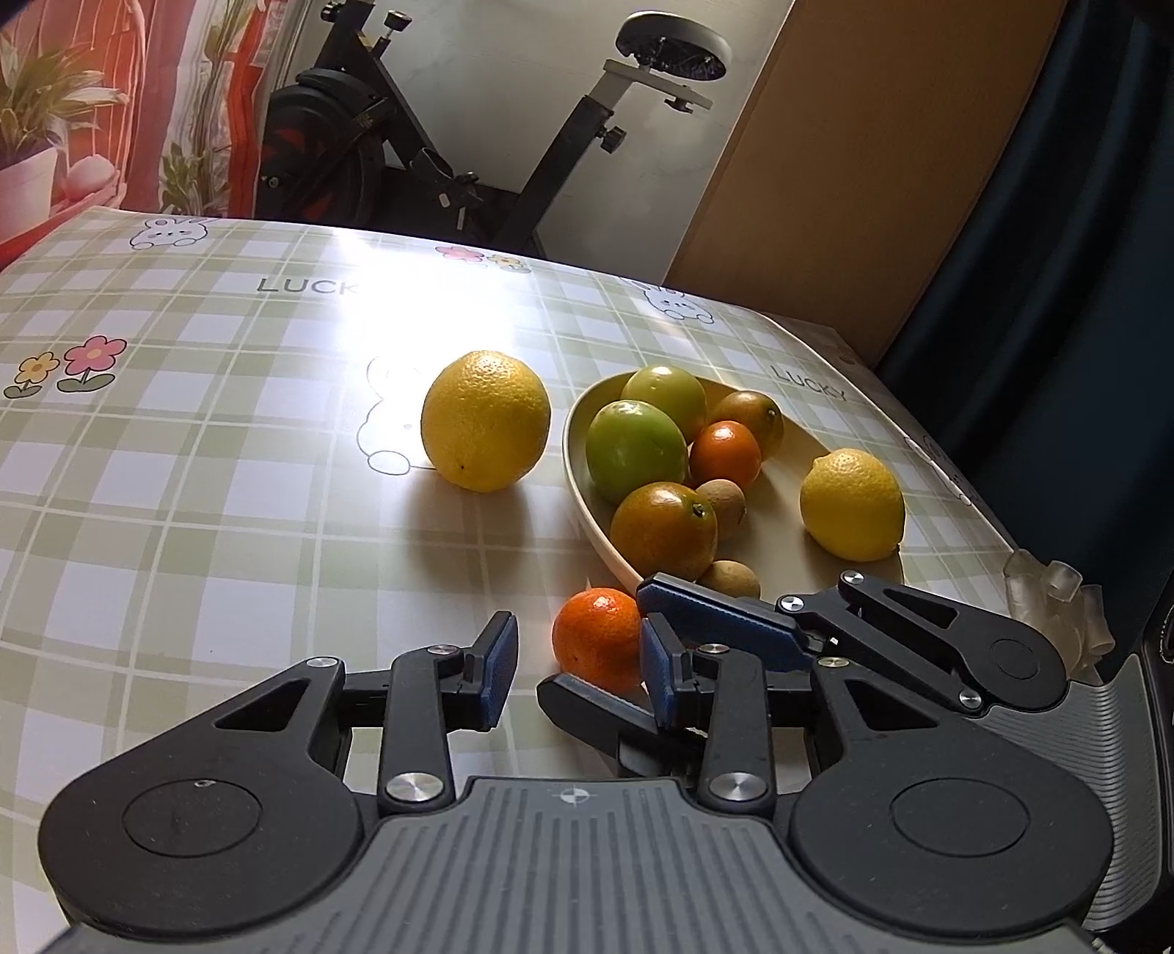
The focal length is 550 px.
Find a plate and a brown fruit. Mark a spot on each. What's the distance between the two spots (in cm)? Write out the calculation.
Plate: pixel (772, 541), depth ≈ 26.7 cm
Brown fruit: pixel (662, 528), depth ≈ 19.5 cm
Offset in the image plane ≈ 7.0 cm
Depth offset = 26.7 − 19.5 = 7.2 cm
Straight-line distance = √(offset in the image plane² + depth offset²) = √(7.0² + 7.2²) = 10.0 cm
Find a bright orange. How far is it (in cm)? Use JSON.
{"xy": [596, 624], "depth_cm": 15.8}
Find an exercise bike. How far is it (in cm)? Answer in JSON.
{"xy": [328, 127], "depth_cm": 84.0}
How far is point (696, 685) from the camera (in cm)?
10.1
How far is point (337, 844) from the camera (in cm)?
4.7
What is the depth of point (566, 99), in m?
1.010
